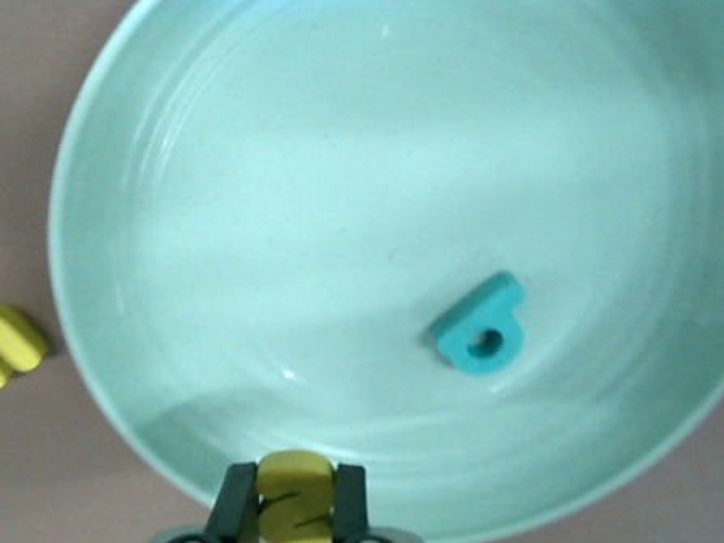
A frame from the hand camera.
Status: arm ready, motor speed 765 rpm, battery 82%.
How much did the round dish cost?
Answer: I can't tell that from the photo.
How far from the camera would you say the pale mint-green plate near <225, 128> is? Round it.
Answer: 17cm
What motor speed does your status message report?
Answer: 765 rpm.
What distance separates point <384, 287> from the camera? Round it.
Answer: 19cm
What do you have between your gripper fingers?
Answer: A yellow object.
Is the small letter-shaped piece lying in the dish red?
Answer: No, it's teal.
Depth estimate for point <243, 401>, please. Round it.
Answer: 20cm
